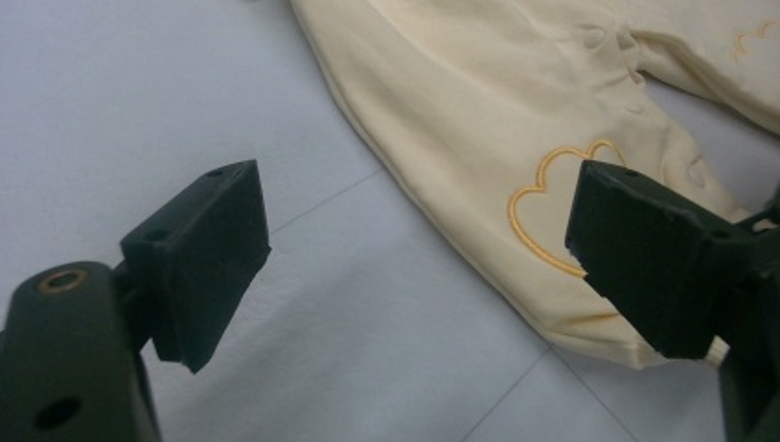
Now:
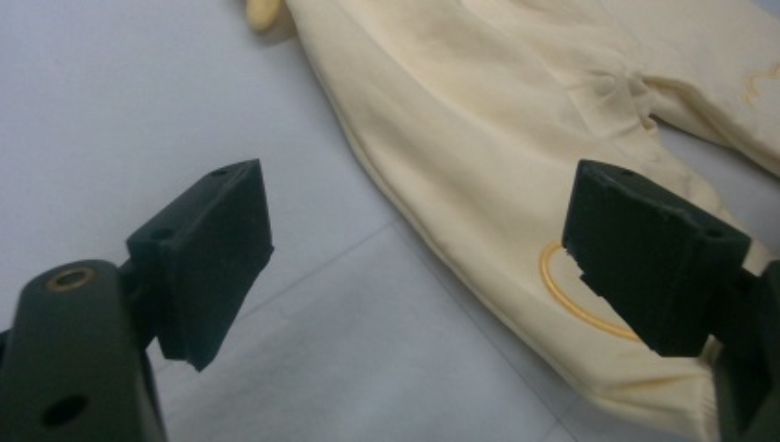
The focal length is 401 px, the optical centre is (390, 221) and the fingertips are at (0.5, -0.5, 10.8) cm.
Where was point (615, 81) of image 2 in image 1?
[603, 34]
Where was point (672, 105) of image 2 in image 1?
[660, 59]
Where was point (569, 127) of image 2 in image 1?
[549, 80]
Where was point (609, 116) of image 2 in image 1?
[597, 67]
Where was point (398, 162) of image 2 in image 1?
[377, 110]
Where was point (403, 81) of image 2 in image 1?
[389, 32]
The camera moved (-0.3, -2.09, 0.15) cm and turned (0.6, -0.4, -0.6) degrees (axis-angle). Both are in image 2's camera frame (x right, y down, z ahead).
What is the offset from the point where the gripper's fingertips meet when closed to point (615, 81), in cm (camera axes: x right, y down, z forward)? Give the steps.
In image 1: (603, 34)
Lens distortion: small
Corrected for the turn = (603, 34) rotated by (-0.6, 0.4, 0.6) degrees = (607, 41)
Parallax in y = 41 − 81 = -40 px
Pixels from centre = 41 − 221 = -180 px
Depth = (focal length × move down − pixels from centre × move ahead) / parallax = (401 × (-2.09) − (-180) × 0.15) / (-40) = (-838.09 − (-27)) / (-40) = -811.09 / (-40) = 20.3 cm
Right of the camera = (x − centre x) × depth / focal length = (615 − 390) × 20.3 / 401 = 11.4 cm
Down from the camera = (y − centre y) × depth / focal length = (81 − 221) × 20.3 / 401 = -7.1 cm
Offset = (right, down, depth) − fingertips = (11.4, -7.1, 20.3) − (0.5, -0.5, 10.8) = (10.9, -6.6, 9.5) cm
Would the fingertips close on that exact spot? no
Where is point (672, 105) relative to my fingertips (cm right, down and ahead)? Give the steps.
In image 1: (660, 59)
Lens distortion: small
Corrected for the turn = (660, 59) rotated by (-0.6, 0.4, 0.6) degrees = (665, 66)
Parallax in y = 66 − 105 = -39 px
Pixels from centre = 66 − 221 = -155 px
Depth = (focal length × move down − pixels from centre × move ahead) / parallax = (401 × (-2.09) − (-155) × 0.15) / (-39) = (-838.09 − (-23.25)) / (-39) = -814.84 / (-39) = 20.9 cm
Right of the camera ≈ 14.9 cm
Down from the camera ≈ -6.1 cm
Offset = (right, down, depth) − fingertips = (14.9, -6.1, 20.9) − (0.5, -0.5, 10.8) = (14.4, -5.6, 10.1) cm
Would the fingertips close on that exact spot? no
